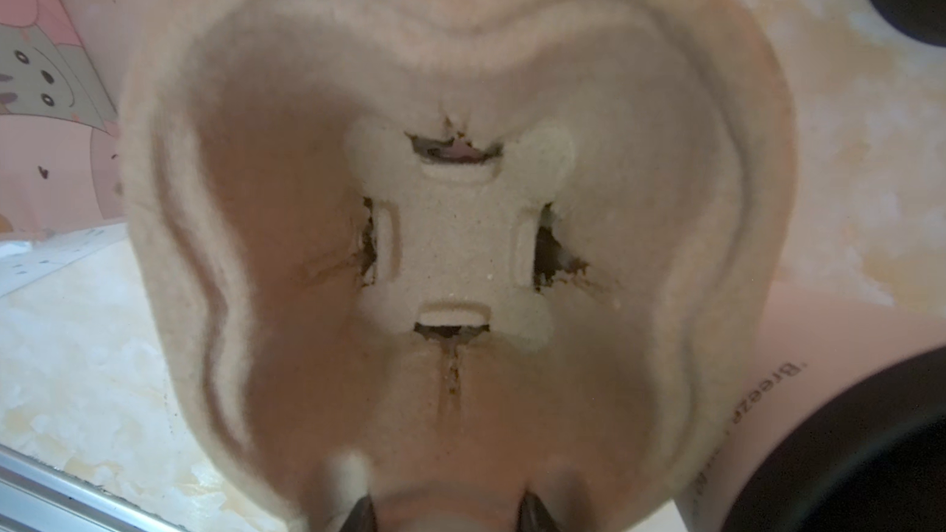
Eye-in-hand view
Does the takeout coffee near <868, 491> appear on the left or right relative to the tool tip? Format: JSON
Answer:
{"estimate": "right"}
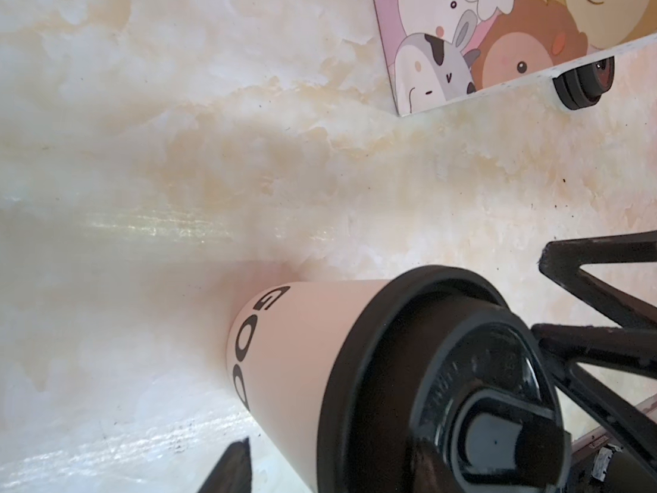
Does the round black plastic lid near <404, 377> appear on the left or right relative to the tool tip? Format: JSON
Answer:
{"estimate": "right"}
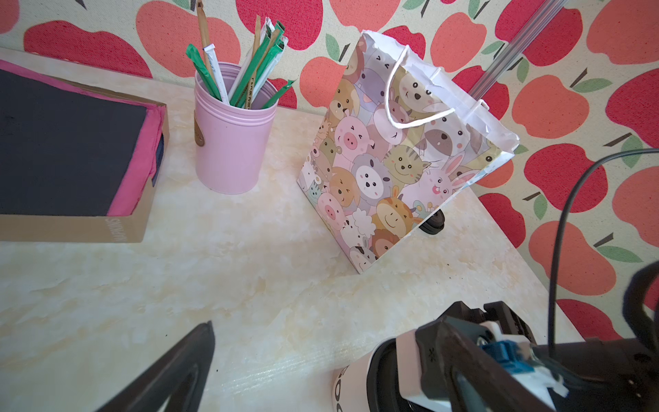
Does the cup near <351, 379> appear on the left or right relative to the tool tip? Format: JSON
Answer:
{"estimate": "right"}
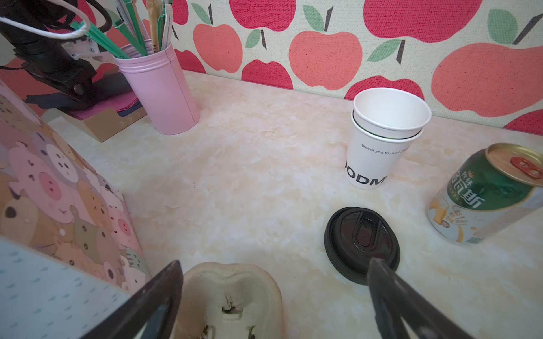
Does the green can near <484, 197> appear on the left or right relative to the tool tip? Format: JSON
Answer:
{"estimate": "right"}
